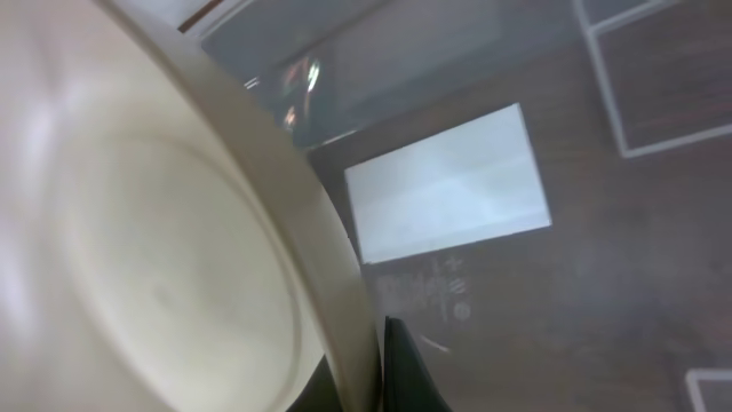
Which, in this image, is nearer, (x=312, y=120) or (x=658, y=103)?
(x=658, y=103)

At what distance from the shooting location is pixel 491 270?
0.218 metres

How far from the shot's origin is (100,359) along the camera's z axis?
160mm

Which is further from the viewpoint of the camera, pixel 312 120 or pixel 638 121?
pixel 312 120

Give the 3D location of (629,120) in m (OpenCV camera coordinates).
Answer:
(0.134, -0.042, 0.185)

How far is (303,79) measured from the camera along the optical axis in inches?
12.04

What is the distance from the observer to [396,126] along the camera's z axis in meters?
0.256

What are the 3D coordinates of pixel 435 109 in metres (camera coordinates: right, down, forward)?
(0.047, -0.062, 0.241)

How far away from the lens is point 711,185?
0.549ft

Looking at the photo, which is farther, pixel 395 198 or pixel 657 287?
pixel 395 198

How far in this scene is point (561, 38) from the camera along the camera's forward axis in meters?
0.203

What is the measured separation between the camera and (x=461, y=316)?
227 mm

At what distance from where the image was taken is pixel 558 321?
7.80 inches

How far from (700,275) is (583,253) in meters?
0.047

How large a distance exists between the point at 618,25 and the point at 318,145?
20.2cm

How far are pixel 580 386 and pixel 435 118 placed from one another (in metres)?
0.172

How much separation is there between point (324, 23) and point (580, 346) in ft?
0.929

